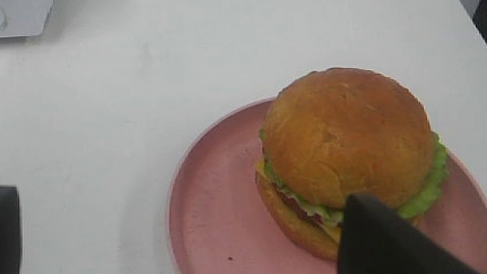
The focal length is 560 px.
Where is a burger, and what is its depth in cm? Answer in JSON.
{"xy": [345, 131], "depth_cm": 32.3}
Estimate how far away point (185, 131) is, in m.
0.453
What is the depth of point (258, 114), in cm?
43.0
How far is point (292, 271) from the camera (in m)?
0.366
